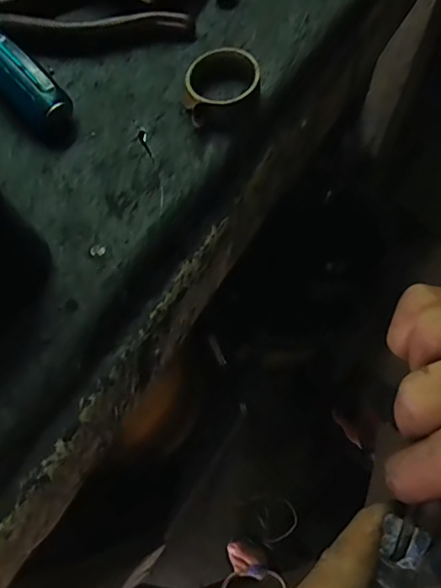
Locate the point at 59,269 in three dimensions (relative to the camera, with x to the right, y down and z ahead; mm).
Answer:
(-87, -13, 260)

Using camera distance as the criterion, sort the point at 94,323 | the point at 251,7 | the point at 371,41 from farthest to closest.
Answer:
1. the point at 371,41
2. the point at 251,7
3. the point at 94,323

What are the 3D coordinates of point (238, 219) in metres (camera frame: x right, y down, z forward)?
(0.012, -0.049, 0.314)

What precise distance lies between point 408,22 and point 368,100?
13.4 cm

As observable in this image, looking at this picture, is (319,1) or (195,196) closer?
(195,196)

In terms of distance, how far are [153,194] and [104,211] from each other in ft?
0.096

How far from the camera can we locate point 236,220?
313 mm

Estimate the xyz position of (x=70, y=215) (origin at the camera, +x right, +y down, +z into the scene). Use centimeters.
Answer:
(-8.5, -4.5, 27.3)

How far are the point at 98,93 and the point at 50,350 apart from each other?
16.6 centimetres

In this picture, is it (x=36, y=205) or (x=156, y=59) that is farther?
(x=156, y=59)

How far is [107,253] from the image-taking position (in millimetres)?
260

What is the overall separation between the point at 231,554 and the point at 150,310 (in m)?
0.791

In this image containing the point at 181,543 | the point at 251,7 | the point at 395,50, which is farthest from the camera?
the point at 181,543

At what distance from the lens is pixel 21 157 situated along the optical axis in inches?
11.40

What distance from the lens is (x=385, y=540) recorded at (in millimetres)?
186

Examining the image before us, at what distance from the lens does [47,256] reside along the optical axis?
0.860ft

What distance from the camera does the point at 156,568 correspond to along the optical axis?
3.151 feet

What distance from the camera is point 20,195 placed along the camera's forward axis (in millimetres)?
279

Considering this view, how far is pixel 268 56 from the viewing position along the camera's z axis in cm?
30.0

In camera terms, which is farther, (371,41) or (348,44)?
(371,41)

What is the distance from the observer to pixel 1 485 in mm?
236

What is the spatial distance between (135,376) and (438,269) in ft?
1.710

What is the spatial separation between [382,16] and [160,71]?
191 mm
